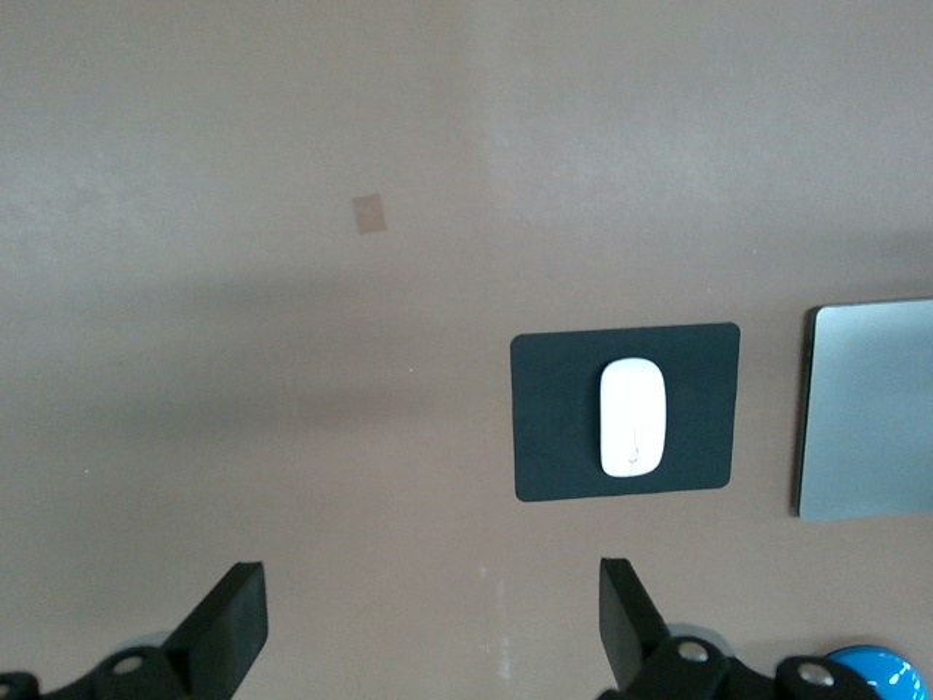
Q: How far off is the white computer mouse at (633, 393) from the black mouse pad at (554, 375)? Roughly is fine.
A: 7 centimetres
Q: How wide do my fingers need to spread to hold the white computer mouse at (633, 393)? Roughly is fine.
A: 6 centimetres
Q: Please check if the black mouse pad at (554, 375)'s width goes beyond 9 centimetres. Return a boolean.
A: true
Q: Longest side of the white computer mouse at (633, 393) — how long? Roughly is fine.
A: 11 centimetres
